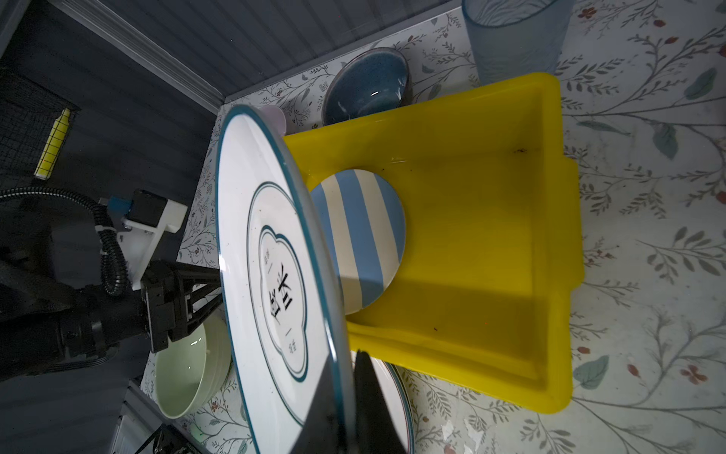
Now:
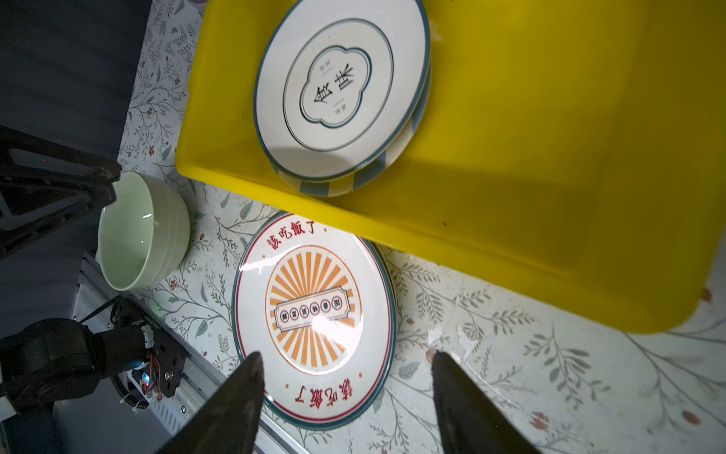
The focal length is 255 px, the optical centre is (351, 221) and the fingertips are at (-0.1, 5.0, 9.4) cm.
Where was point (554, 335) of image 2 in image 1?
[540, 419]
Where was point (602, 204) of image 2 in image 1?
[538, 307]
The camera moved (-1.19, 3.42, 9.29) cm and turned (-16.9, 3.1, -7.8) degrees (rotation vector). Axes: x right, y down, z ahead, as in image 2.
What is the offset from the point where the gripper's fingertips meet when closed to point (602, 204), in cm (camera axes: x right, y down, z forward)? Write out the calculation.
Match in image 1: (538, 307)
Lens distortion: small
Without the rotation = (538, 307) rotated by (16.9, -3.1, 7.8) degrees = (500, 248)
Disparity in x = 500 − 602 = -102 px
Pixels from centre = 500 − 351 = 149 px
Depth = (focal length × move right − pixels from centre × move ahead) / disparity = (255 × (-1.19) − 149 × 9.29) / (-102) = (-303.45 − 1384.21) / (-102) = -1687.66 / (-102) = 16.5 cm
Right of the camera ≈ 16.4 cm
Down from the camera ≈ -1.0 cm
From the fingertips = (right, down, depth) − fingertips = (16.4, -1.0, 16.5) − (-0.1, 5.0, 9.4) = (16.5, -6.0, 7.1) cm
Between the fingers? no
